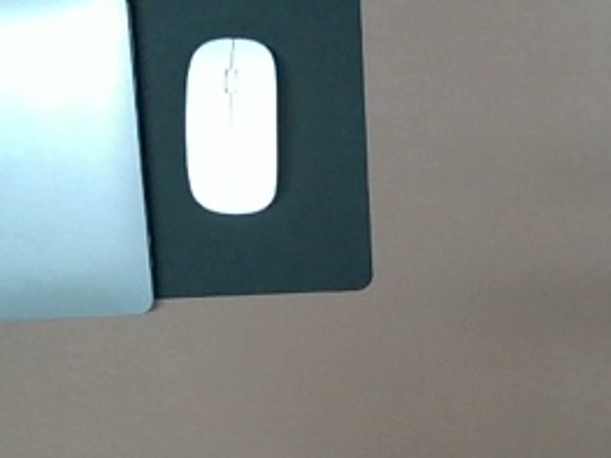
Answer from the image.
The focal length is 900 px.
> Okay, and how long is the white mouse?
4.4 inches
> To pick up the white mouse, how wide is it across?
2.3 inches
